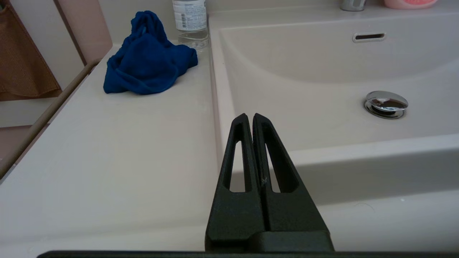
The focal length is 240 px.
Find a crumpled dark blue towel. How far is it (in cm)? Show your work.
Location: (146, 62)
Endpoints: (121, 45), (169, 88)
Apparent size = sqrt((169 - 121)^2 + (88 - 45)^2) = 64 px
Physical size: about 9.4 cm
Depth = focal length * physical size / apparent size = 240 * 9.4 / 64 = 35.2 cm
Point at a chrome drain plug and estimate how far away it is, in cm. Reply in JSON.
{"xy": [386, 104], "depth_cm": 41.2}
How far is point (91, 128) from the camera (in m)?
0.295
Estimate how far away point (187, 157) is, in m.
0.252
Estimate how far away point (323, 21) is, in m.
0.439
